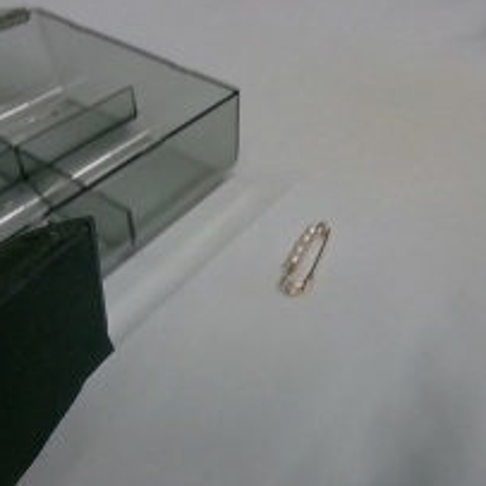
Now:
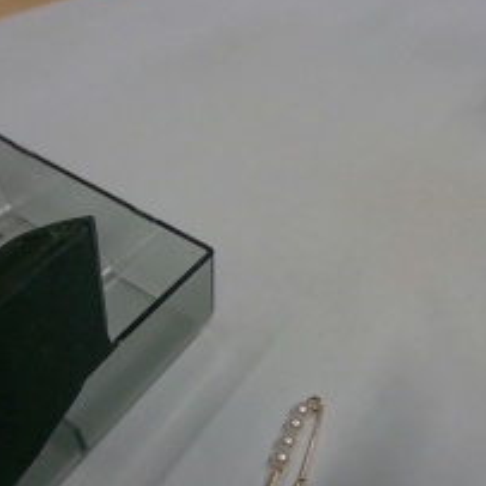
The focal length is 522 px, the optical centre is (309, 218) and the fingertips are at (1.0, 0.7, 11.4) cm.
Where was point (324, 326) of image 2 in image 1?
[331, 180]
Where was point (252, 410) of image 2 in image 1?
[270, 232]
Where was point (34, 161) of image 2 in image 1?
[88, 37]
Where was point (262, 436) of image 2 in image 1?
[277, 249]
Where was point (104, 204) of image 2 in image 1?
[145, 67]
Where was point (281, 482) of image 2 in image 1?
[295, 276]
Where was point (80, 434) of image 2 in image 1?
[132, 225]
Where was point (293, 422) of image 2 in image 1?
[304, 238]
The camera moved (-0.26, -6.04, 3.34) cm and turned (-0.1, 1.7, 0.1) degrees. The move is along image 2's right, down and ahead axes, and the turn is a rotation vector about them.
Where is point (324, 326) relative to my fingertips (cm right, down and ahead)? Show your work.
In image 1: (331, 180)
Lens distortion: small
Corrected for the turn = (331, 180) rotated by (0.1, -1.7, -0.1) degrees = (315, 179)
Parallax in y = 179 - 326 = -147 px
Pixels from centre = 179 - 218 = -39 px
Depth = (focal length × move down - pixels from centre × move ahead) / parallax = (522 × (-6.04) - (-39) × 3.34) / (-147) = (-3152.88 - (-130.26)) / (-147) = -3022.62 / (-147) = 20.6 cm
Right of the camera = (x - centre x) × depth / focal length = (324 - 309) × 20.6 / 522 = 0.6 cm
Down from the camera = (y - centre y) × depth / focal length = (326 - 218) × 20.6 / 522 = 4.3 cm
Offset = (right, down, depth) - fingertips = (0.6, 4.3, 20.6) - (1.0, 0.7, 11.4) = (-0.4, 3.6, 9.2) cm
Between the fingers? no
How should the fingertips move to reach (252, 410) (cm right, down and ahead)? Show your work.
In image 1: (270, 232)
Lens distortion: small
Corrected for the turn = (270, 232) rotated by (0.1, -1.7, -0.1) degrees = (254, 231)
Parallax in y = 231 - 410 = -179 px
Pixels from centre = 231 - 218 = 13 px
Depth = (focal length × move down - pixels from centre × move ahead) / parallax = (522 × (-6.04) - 13 × 3.34) / (-179) = (-3152.88 - 43.42) / (-179) = -3196.3 / (-179) = 17.9 cm
Right of the camera = (x - centre x) × depth / focal length = (252 - 309) × 17.9 / 522 = -2.0 cm
Down from the camera = (y - centre y) × depth / focal length = (410 - 218) × 17.9 / 522 = 6.6 cm
Offset = (right, down, depth) - fingertips = (-2.0, 6.6, 17.9) - (1.0, 0.7, 11.4) = (-3.0, 5.9, 6.5) cm
Between the fingers? no
